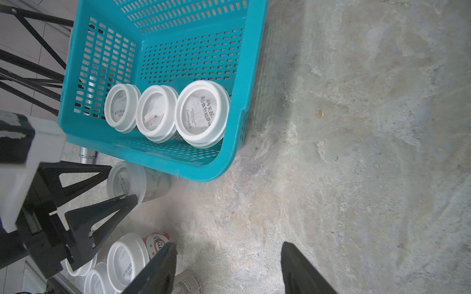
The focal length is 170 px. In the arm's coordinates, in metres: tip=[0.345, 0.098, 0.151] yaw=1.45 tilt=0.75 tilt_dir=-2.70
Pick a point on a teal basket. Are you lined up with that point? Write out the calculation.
Teal basket: pixel (144, 43)
Going straight down, the gripper lands at: (277, 211)
Gap right in the image ≈ -0.269 m
Gap up in the image ≈ 0.317 m
Image right, in the arm's axes = (cos(yaw), sin(yaw)) = (cos(1.45), sin(1.45)) = (0.121, 0.993)
Image up, in the arm's axes = (-sin(yaw), cos(yaw)) = (-0.993, 0.121)
Move = gap right × image right + gap up × image up = -0.269 × (0.121, 0.993) + 0.317 × (-0.993, 0.121) = (-0.347, -0.229) m
Target = tip + move = (0.345, 0.098) + (-0.347, -0.229) = (-0.002, -0.131) m
Length of the move = √((-0.347)² + (-0.229)²) = 0.416 m
Lined up (within 0.02 m)? 0.416 ≥ 0.02, so no
